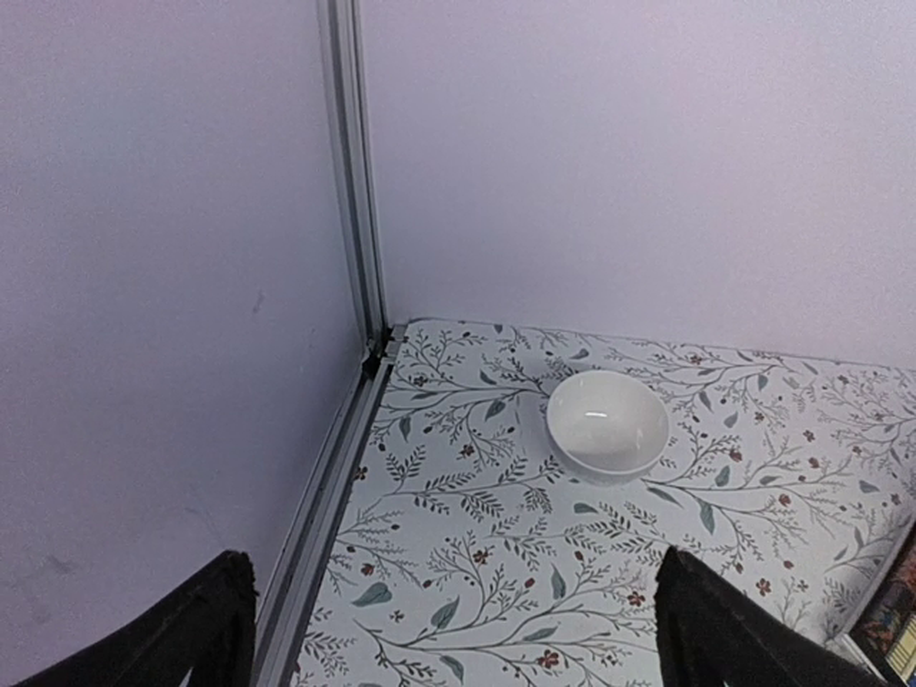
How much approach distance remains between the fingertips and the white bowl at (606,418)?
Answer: 31.9 centimetres
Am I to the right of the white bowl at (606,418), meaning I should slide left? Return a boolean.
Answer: false
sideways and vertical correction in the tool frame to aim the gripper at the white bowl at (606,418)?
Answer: right 14.8 centimetres and down 18.2 centimetres
